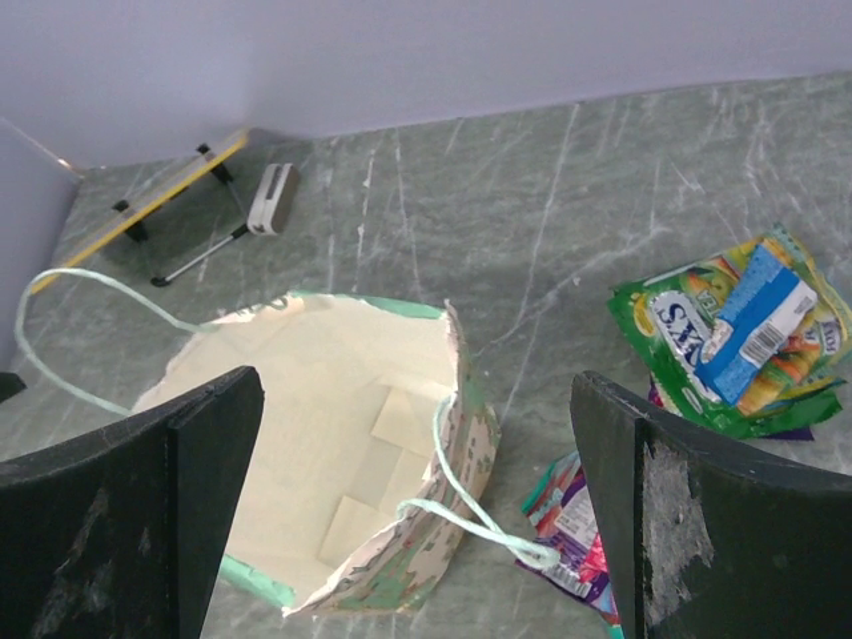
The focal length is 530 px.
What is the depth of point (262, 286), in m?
0.667
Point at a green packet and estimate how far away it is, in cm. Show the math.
Pixel: (666, 326)
Opposite edges: (711, 259), (778, 434)
Size in pixels = √((778 − 711)² + (434 − 259)²) = 187 px
Physical size ≈ 16.4 cm
Depth = focal length × physical size ÷ size in pixels = 530 × 16.4 ÷ 187 = 46.5 cm
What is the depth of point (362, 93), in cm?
68.5
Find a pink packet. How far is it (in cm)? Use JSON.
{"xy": [579, 526], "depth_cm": 41.3}
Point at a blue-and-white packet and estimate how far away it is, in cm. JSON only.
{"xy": [756, 320], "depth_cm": 38.4}
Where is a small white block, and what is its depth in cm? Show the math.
Pixel: (273, 200)
Opposite edges: (261, 235), (285, 163)
Size in pixels = √((285 − 261)² + (235 − 163)²) = 76 px
Physical size ≈ 10.5 cm
Depth = focal length × physical size ÷ size in pixels = 530 × 10.5 ÷ 76 = 73.2 cm
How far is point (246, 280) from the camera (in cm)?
67.7
